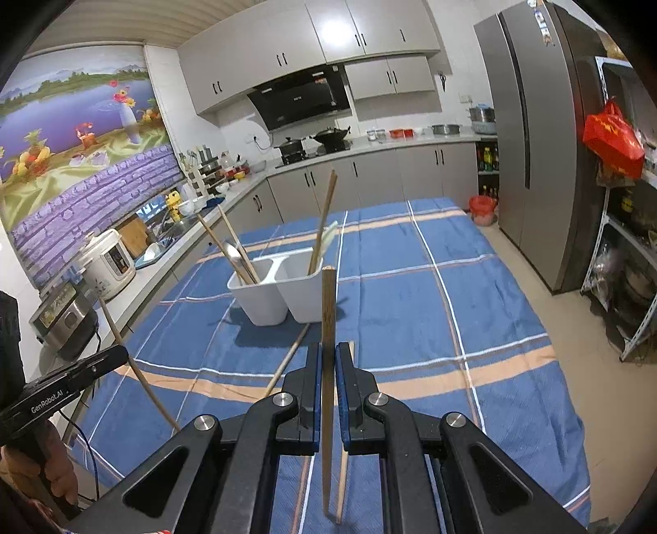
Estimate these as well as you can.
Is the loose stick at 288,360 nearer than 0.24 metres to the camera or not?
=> no
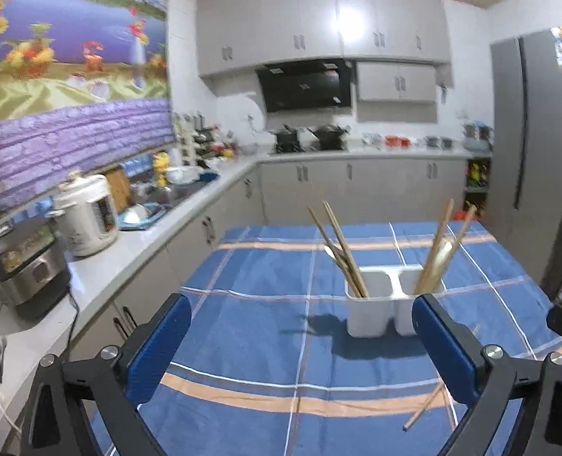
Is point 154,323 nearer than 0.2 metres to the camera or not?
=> yes
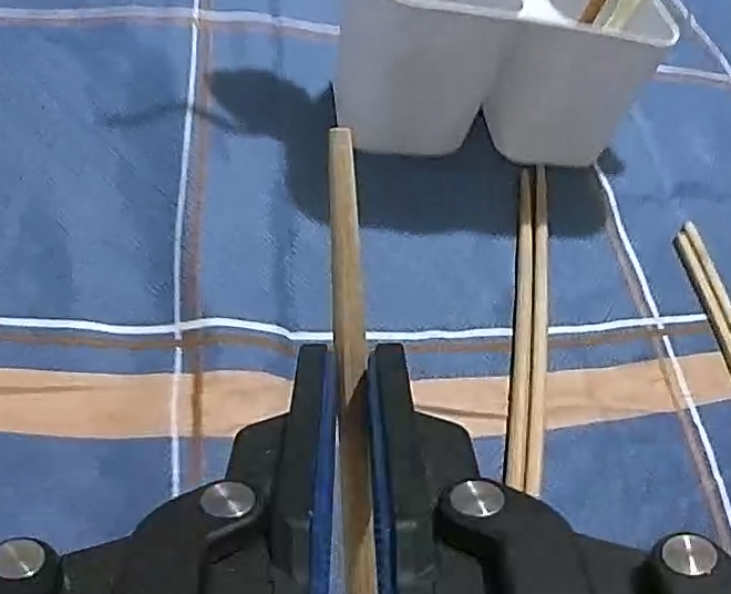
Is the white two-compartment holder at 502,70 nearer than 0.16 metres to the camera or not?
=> no
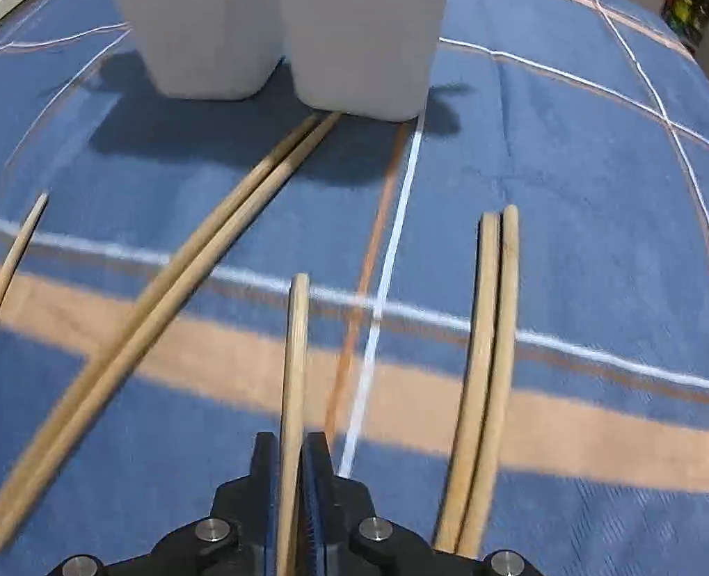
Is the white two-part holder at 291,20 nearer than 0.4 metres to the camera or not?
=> yes
